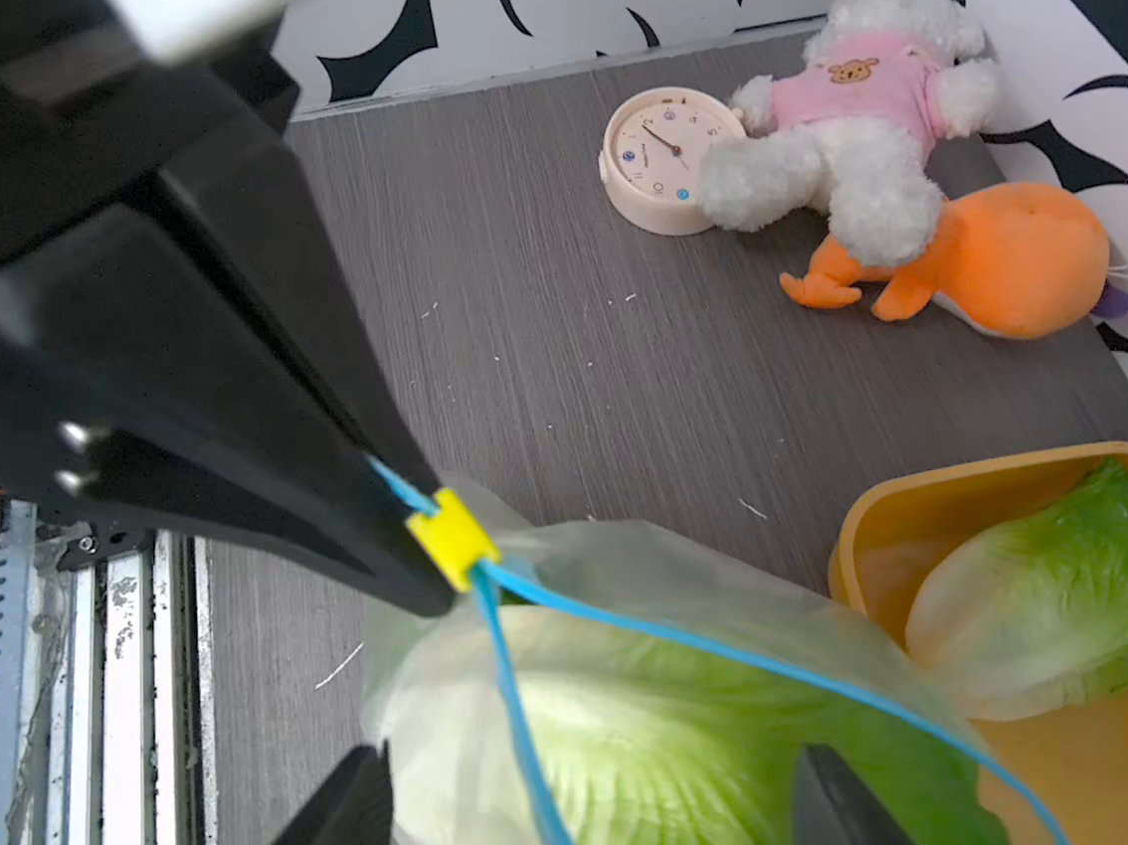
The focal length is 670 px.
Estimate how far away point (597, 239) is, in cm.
56.7
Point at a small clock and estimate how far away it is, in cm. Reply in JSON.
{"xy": [669, 123], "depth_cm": 57.9}
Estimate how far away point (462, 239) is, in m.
0.56
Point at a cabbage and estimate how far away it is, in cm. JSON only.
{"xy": [1087, 599], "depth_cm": 35.5}
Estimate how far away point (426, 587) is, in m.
0.12
